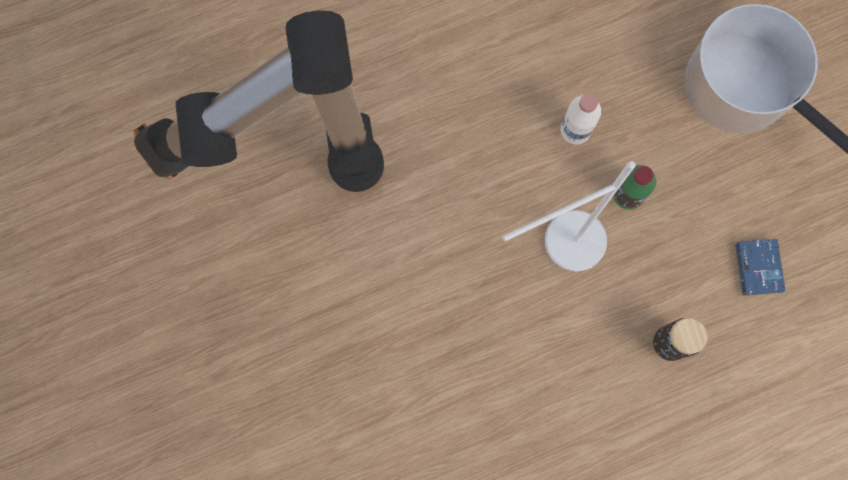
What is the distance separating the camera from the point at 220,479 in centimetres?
159.8

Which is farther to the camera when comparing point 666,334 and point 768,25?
point 768,25

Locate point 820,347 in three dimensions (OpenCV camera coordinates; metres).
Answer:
(0.684, 0.185, 1.640)

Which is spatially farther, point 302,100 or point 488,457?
point 302,100

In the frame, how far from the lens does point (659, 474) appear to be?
62.87 inches

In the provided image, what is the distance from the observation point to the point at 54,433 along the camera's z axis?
1615 mm

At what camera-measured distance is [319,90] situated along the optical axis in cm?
122.3

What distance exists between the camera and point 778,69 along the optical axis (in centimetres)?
174.1

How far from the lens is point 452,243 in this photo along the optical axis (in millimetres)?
1680

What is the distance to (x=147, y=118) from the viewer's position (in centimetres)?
173.1

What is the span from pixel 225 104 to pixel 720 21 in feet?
2.985

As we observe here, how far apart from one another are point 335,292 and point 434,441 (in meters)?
0.308

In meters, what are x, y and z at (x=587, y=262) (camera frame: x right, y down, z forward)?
(0.285, 0.039, 1.658)

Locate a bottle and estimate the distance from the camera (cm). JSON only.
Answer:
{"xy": [635, 188], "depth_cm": 159.4}

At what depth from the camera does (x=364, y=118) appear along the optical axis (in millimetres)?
1567

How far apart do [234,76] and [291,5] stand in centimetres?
17.3

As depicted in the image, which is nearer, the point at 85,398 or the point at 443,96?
the point at 85,398

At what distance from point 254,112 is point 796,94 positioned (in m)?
0.987
